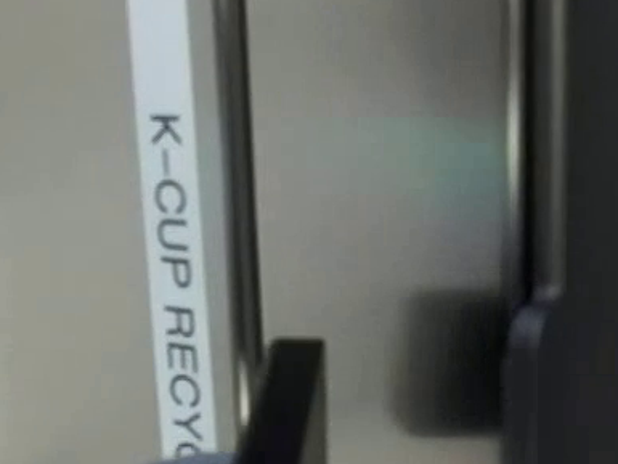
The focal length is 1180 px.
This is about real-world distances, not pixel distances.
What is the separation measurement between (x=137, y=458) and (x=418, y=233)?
0.233 ft

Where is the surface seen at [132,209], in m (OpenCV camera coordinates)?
(-0.028, -0.003, 0.191)

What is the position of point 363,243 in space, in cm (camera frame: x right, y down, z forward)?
(0.8, 0.2, 16.4)

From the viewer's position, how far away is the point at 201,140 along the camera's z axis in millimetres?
179

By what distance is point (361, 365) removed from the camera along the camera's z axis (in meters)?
0.17

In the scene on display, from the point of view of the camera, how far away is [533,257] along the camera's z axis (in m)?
0.15

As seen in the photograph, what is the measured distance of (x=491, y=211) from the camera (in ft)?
0.49

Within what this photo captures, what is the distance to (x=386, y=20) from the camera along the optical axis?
0.16m

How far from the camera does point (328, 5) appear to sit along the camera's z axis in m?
0.16

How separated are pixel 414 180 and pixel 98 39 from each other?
0.06 meters

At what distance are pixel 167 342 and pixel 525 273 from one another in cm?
6.6

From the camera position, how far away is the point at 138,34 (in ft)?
0.60

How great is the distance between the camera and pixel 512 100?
0.480 feet

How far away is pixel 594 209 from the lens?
0.15 metres

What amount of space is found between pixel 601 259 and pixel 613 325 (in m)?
0.01

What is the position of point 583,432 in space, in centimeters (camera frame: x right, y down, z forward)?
(3.8, 2.8, 15.9)

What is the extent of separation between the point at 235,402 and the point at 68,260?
0.133 feet
